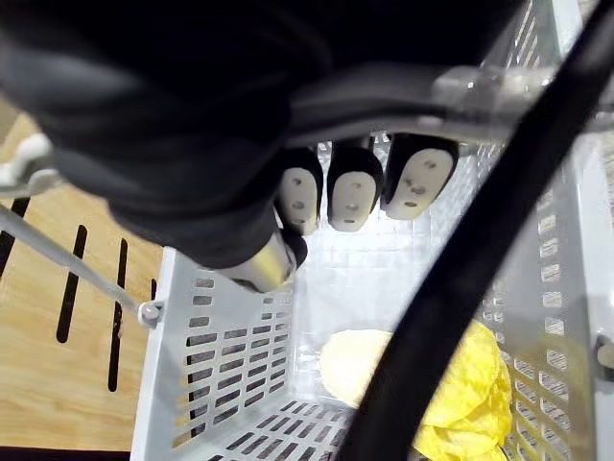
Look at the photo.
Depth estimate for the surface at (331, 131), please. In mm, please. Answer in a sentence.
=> In this image, the depth of the surface at (331, 131) is roughly 69 mm.
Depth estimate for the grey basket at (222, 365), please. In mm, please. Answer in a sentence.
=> In this image, the depth of the grey basket at (222, 365) is roughly 257 mm.
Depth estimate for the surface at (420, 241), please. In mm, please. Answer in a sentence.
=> In this image, the depth of the surface at (420, 241) is roughly 334 mm.
